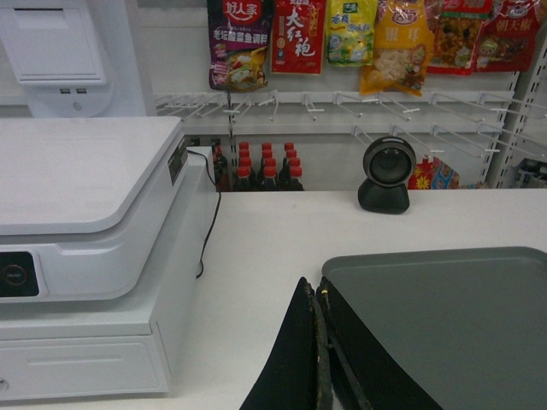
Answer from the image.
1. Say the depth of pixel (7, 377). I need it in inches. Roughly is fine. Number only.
12
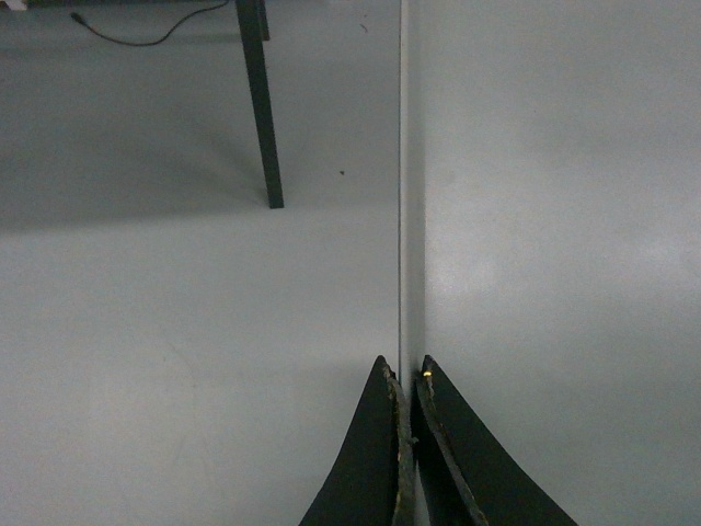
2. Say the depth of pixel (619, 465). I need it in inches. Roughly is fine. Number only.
4
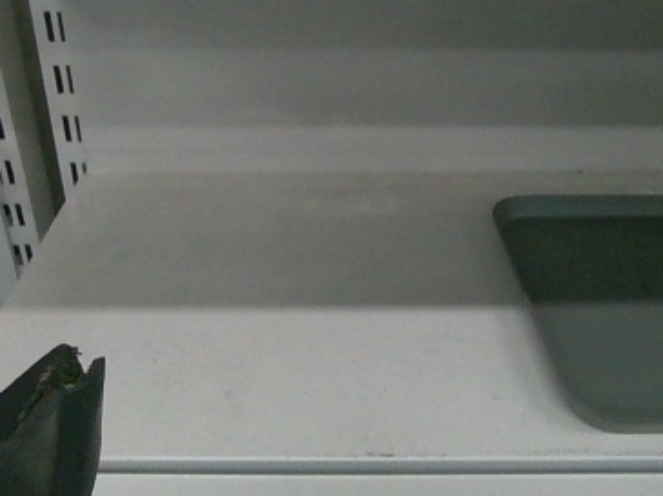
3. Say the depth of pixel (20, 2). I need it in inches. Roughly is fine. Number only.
24
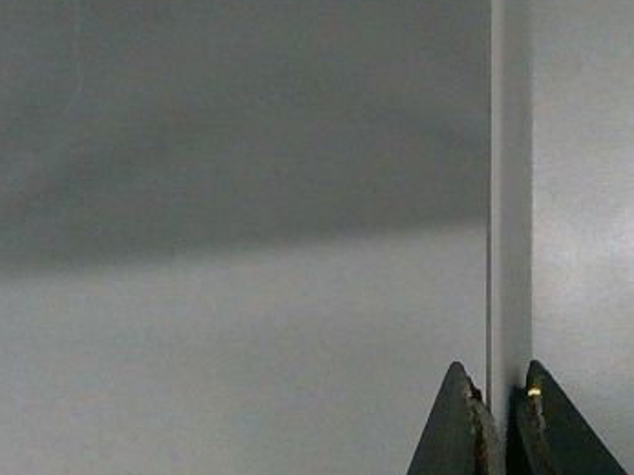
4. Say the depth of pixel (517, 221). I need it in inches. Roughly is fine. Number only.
4
